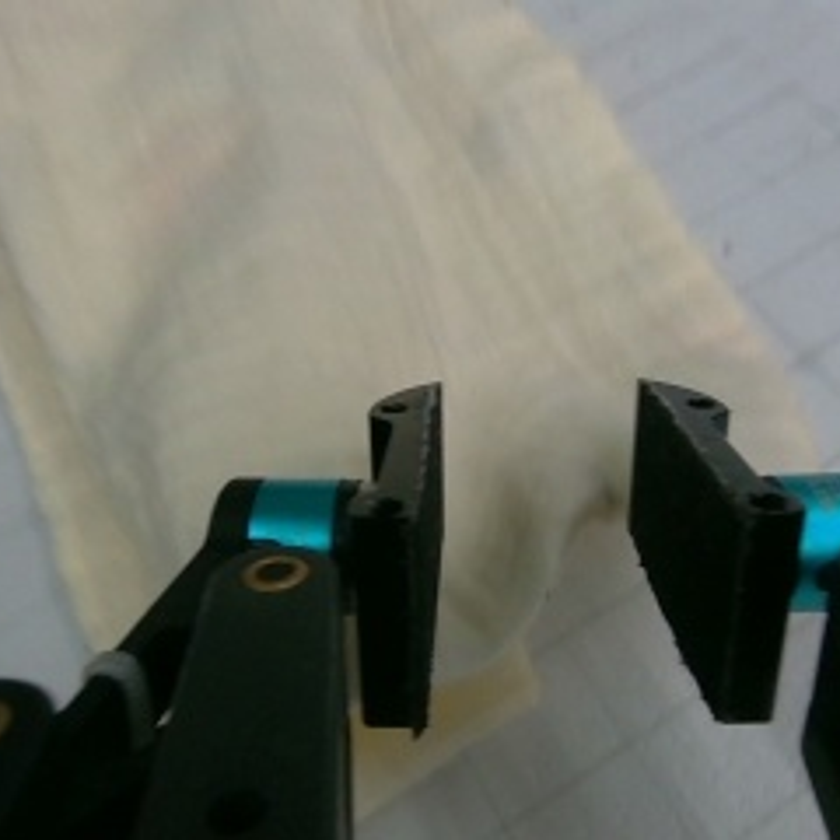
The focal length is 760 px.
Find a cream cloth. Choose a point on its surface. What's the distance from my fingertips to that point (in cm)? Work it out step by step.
Where the fingertips would meet: at (521, 463), depth ≈ 11.2 cm
Cream cloth: at (316, 201), depth ≈ 18.3 cm
Forward = object depth − fingertip depth = 18.3 − 11.2 = 7.1 cm
Right of the fingertips ≈ -4.4 cm
Down from the fingertips ≈ -5.9 cm
Total distance = √(forward² + right² + down²) = √(7.1² + (-4.4)² + (-5.9)²) = 10.2 cm
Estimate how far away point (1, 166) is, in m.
0.193
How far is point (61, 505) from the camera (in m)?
0.157
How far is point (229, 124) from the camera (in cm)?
19.8
